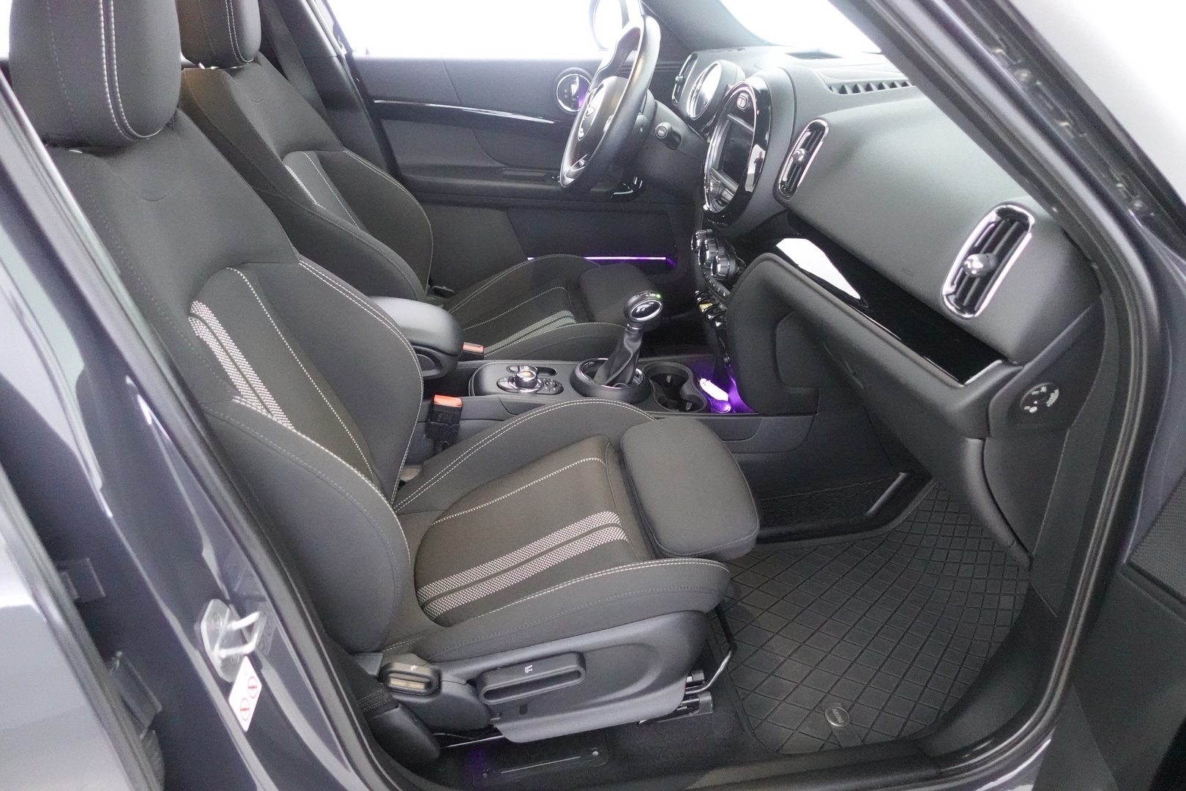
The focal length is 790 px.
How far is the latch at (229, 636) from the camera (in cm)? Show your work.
Opposite edges: (257, 611), (229, 682)
Physical size ~ 6.5 cm
Apparent size = sqrt((257 - 229)**2 + (682 - 611)**2) = 76 px
Distance = focal length * physical size / apparent size = 790 * 6.5 / 76 = 67.6 cm
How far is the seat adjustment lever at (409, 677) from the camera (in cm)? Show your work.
Opposite edges: (380, 670), (440, 679)
Physical size ~ 8.0 cm
Apparent size = sqrt((440 - 380)**2 + (679 - 670)**2) = 61 px
Distance = focal length * physical size / apparent size = 790 * 8.0 / 61 = 103.6 cm
